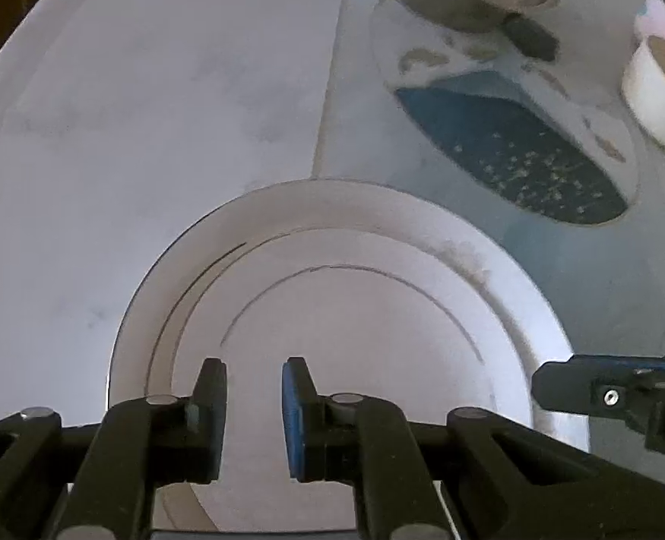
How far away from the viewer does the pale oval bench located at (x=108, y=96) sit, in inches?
Approximately 11.1 inches.
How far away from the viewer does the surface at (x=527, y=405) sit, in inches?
Approximately 9.5 inches.
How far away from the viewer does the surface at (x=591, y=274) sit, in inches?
Approximately 13.4 inches.
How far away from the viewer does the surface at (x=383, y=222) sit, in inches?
Approximately 10.2 inches.
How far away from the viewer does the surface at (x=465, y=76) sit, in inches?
Approximately 15.5 inches.
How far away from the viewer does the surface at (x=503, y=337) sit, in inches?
Approximately 10.1 inches.
